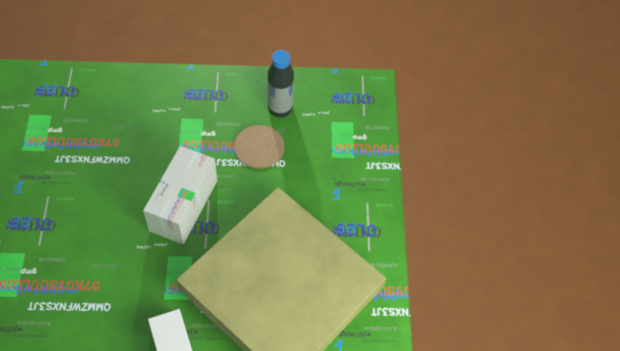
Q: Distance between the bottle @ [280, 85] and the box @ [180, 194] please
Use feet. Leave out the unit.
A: 0.9
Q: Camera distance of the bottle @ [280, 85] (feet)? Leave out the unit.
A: 4.7
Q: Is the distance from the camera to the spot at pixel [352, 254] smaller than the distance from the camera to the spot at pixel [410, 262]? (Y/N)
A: Y
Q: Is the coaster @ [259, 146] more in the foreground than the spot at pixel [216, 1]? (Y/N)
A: Y
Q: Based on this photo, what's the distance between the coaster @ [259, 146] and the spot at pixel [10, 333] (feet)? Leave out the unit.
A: 1.7
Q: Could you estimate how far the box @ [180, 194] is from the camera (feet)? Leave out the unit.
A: 4.4
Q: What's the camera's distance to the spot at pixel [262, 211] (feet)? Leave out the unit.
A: 4.5
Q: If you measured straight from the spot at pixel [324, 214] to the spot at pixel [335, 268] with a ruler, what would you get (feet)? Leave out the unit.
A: 0.4
